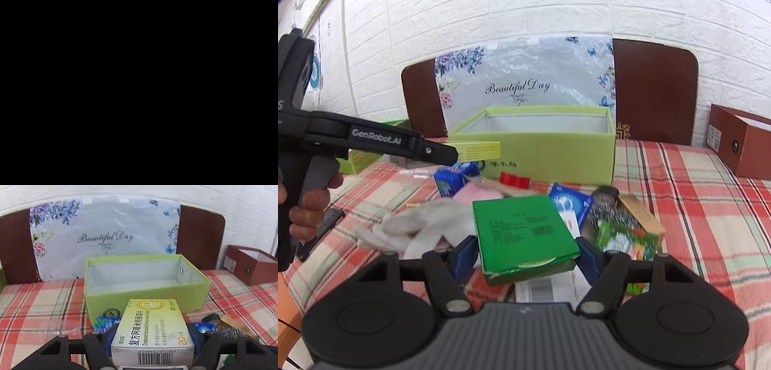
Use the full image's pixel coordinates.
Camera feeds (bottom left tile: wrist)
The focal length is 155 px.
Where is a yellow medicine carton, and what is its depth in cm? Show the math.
Pixel: (152, 328)
Edges: (115, 333), (188, 332)
Span in pixels = sqrt((188 - 115)^2 + (333 - 332)^2) = 73 px
Actual span: about 5.8 cm
Distance = focal length * actual span / span in pixels = 155 * 5.8 / 73 = 12.3 cm
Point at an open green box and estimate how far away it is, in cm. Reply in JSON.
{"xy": [146, 290], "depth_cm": 28.9}
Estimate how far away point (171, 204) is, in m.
0.442
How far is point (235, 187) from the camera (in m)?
0.474
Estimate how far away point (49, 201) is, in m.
0.331
